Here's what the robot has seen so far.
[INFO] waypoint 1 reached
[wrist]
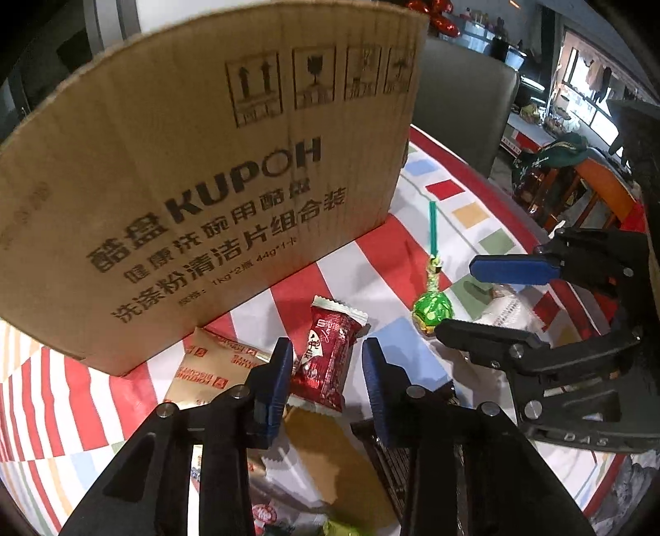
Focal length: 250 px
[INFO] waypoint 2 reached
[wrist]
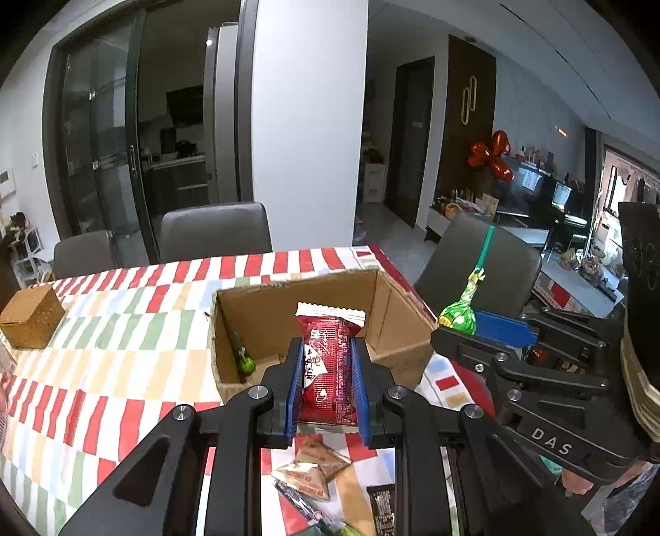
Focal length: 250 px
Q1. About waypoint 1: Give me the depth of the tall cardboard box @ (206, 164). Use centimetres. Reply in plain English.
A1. Looks like 7.1 centimeters.

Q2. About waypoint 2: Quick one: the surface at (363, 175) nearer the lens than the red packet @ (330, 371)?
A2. No

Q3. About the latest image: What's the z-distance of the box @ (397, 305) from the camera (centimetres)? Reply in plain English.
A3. Roughly 33.1 centimeters from the viewpoint.

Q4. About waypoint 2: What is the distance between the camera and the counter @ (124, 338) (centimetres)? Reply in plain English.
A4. The camera is 38.7 centimeters from the counter @ (124, 338).

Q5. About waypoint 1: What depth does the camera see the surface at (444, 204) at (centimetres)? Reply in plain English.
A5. About 20.4 centimeters.

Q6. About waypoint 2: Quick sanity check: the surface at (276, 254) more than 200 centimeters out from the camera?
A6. No

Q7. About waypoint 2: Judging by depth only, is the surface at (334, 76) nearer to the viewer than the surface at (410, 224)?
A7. Yes

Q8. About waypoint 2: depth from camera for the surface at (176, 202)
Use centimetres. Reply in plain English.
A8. I'd say 292.2 centimeters.

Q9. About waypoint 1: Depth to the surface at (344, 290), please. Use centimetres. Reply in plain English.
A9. Roughly 16.2 centimeters.

